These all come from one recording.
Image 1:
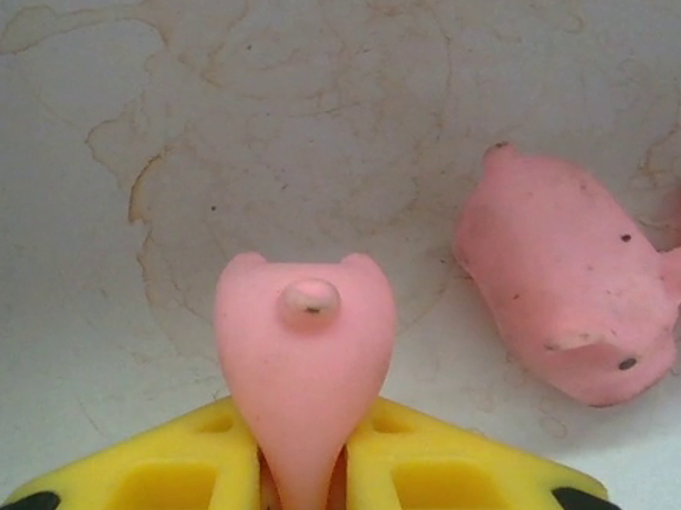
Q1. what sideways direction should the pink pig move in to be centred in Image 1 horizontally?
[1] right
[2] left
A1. 2

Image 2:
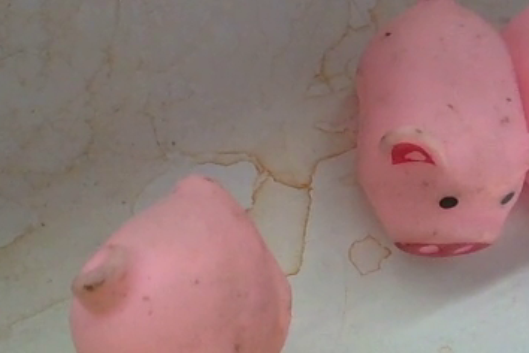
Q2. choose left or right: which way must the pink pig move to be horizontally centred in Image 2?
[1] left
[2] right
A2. 1

